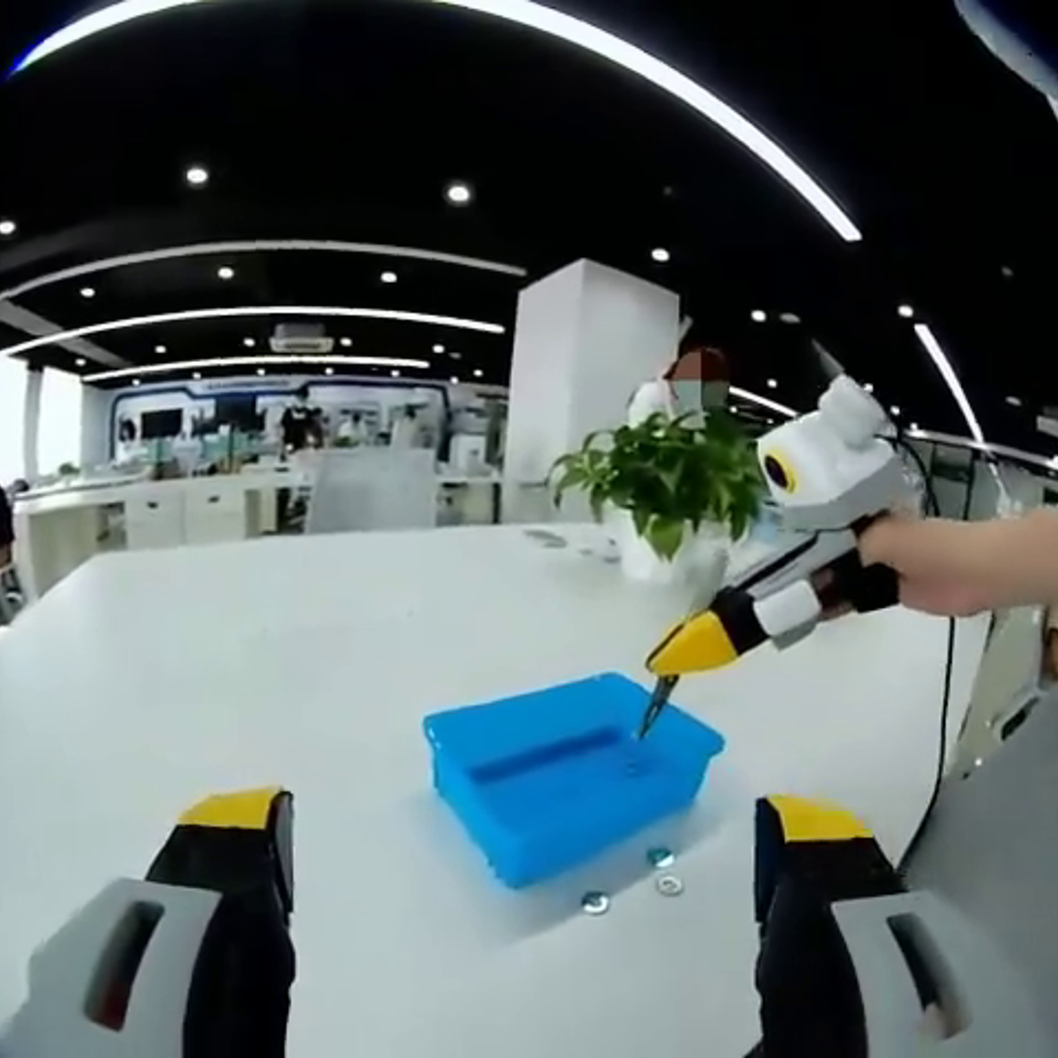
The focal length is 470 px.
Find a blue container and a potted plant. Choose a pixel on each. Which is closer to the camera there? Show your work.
Blue container: pixel (549, 776), depth ≈ 31.3 cm
Potted plant: pixel (682, 483), depth ≈ 71.5 cm
Compare the depths: 31.3 < 71.5
Answer: blue container
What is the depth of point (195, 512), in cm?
208.0
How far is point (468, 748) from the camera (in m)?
0.305
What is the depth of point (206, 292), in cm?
315.6
